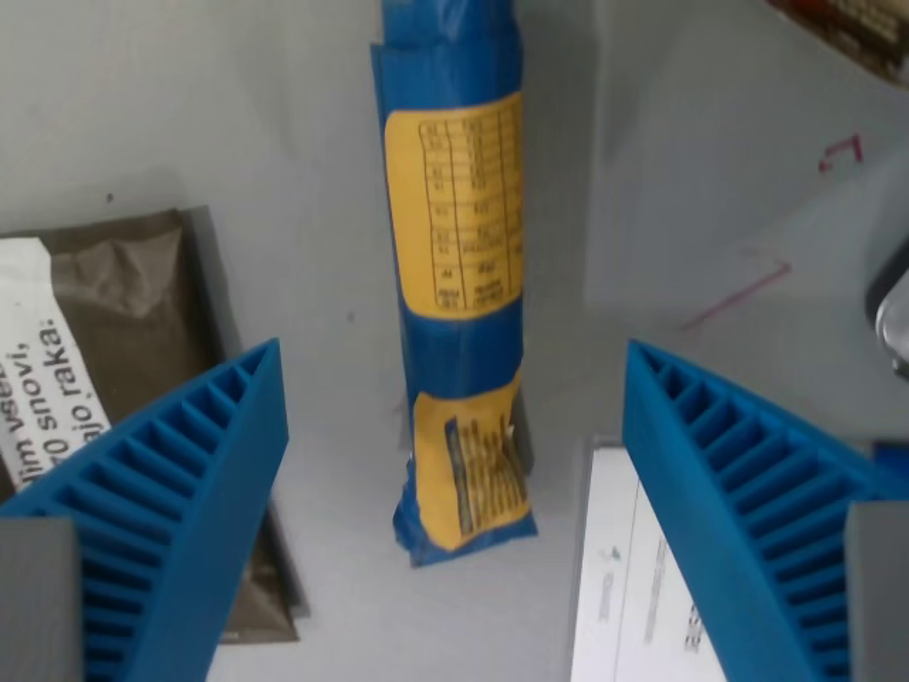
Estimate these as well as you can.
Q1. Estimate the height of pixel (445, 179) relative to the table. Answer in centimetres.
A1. 3.2 centimeters

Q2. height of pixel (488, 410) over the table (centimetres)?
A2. 3.1 centimeters

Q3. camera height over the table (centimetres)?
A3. 22.6 centimeters

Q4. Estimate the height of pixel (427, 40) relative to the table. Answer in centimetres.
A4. 3.1 centimeters

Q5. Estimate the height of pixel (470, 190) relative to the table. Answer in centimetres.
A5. 3.3 centimeters

